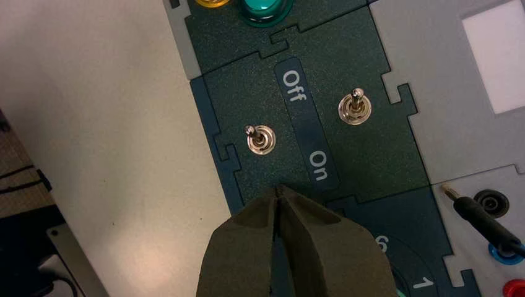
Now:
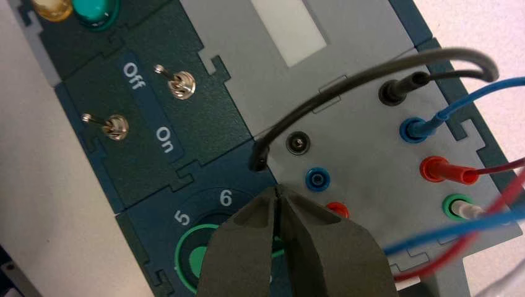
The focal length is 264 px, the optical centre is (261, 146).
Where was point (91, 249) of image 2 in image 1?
[157, 242]
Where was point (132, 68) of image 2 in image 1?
[293, 76]
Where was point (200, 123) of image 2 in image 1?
[367, 156]
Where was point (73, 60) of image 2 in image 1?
[222, 54]
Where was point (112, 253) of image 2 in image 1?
[180, 252]
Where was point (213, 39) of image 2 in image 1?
[406, 63]
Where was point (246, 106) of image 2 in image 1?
[430, 148]
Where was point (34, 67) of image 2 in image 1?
[129, 41]
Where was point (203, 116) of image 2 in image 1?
[373, 148]
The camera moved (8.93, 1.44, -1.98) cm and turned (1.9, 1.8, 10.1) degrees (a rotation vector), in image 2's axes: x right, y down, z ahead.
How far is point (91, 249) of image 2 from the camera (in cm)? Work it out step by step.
Same point in image 1: (157, 242)
Lens distortion: small
Without the rotation = (157, 242) rotated by (-1.9, -1.8, -10.1) degrees = (166, 271)
Parallax in x = 166 - 91 = 75 px
Pixels from centre = 166 - 261 = -95 px
Depth = (focal length × move right - pixels from centre × move ahead) / parallax = (264 × 8.93 - (-95) × (-1.98)) / 75 = (2357.52 - 188.1) / 75 = 2169.42 / 75 = 28.9 cm
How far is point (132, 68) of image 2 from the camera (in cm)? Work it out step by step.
Same point in image 1: (293, 76)
Lens distortion: small
Without the rotation = (293, 76) rotated by (-1.9, -1.8, -10.1) degrees = (273, 82)
Parallax in x = 273 - 132 = 141 px
Pixels from centre = 273 - 261 = 12 px
Depth = (focal length × move right - pixels from centre × move ahead) / parallax = (264 × 8.93 - 12 × (-1.98)) / 141 = (2357.52 - (-23.76)) / 141 = 2381.28 / 141 = 16.9 cm
